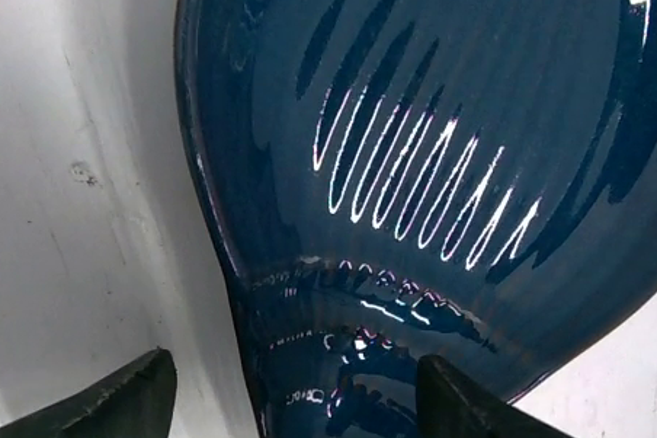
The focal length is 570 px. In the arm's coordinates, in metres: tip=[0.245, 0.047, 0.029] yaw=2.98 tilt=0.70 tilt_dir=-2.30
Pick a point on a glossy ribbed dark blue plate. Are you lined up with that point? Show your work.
Glossy ribbed dark blue plate: pixel (461, 150)
Going straight down, the gripper lands at: (292, 365)
Gap right in the picture ≈ 0.056 m
Gap up in the picture ≈ 0.053 m
Picture right, in the arm's axes = (cos(yaw), sin(yaw)) = (cos(2.98), sin(2.98)) = (-0.987, 0.161)
Picture up, in the arm's axes = (-sin(yaw), cos(yaw)) = (-0.161, -0.987)
Move = gap right × picture right + gap up × picture up = 0.056 × (-0.987, 0.161) + 0.053 × (-0.161, -0.987) = (-0.064, -0.043) m
New position = tip + move = (0.245, 0.047) + (-0.064, -0.043) = (0.181, 0.004) m
Length of the move = √((-0.064)² + (-0.043)²) = 0.077 m
Lined up (within 0.02 m)? 0.077 ≥ 0.02, so no
